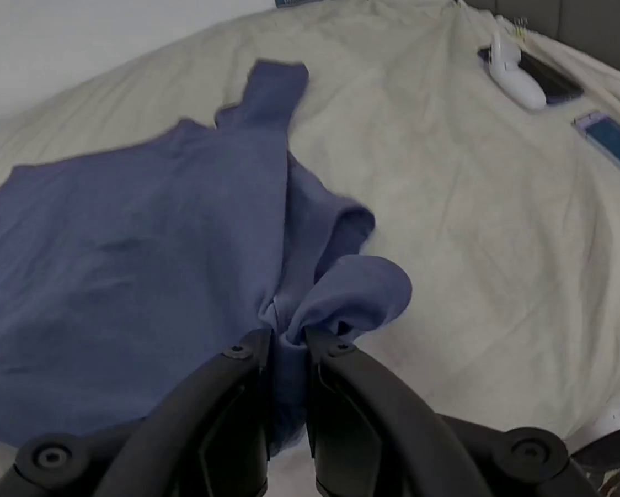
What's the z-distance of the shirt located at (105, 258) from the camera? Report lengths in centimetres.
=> 23.8 centimetres
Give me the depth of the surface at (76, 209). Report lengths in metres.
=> 0.286 metres
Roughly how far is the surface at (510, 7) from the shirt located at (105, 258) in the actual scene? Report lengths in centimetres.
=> 70.0 centimetres
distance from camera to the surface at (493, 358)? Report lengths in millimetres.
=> 157 millimetres
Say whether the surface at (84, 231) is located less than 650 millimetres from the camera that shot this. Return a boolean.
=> true
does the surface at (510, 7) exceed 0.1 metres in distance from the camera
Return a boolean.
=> true
